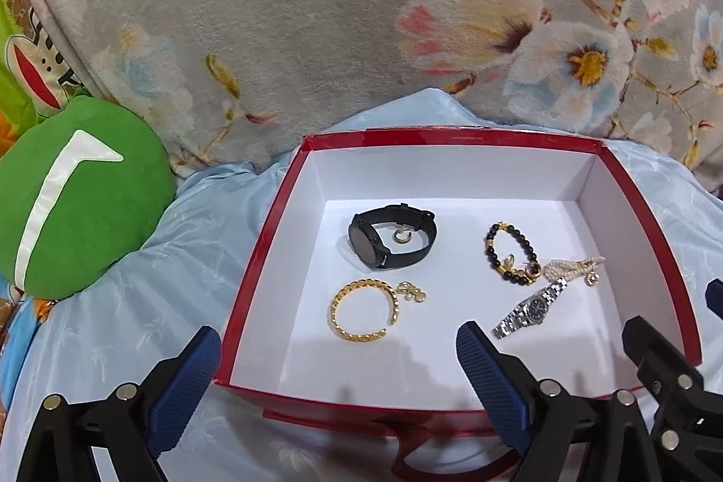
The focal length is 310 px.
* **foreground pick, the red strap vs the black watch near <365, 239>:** red strap
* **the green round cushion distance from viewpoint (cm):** 33.3
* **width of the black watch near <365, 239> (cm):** 8.4
